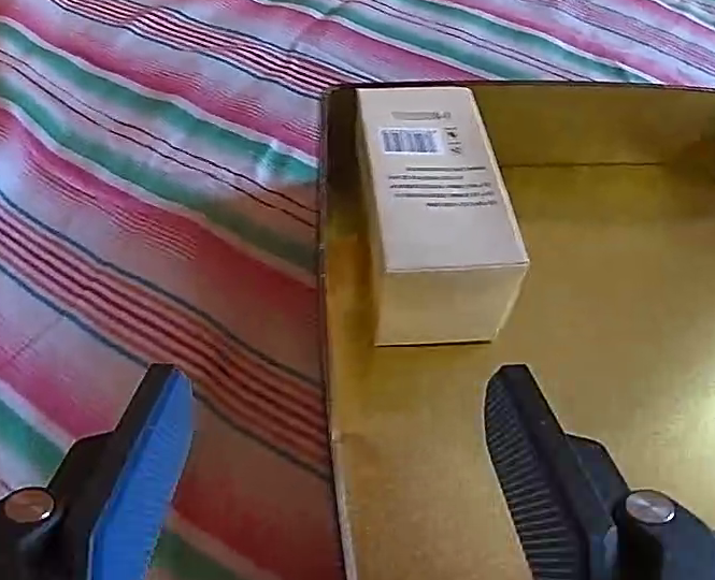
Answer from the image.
point (x=37, y=327) depth value: 0.255 metres
distant one of point (x=27, y=366), point (x=97, y=467): point (x=27, y=366)
depth at point (x=355, y=502): 0.226 metres
sensor-to-point (x=691, y=192) distance: 0.322 metres
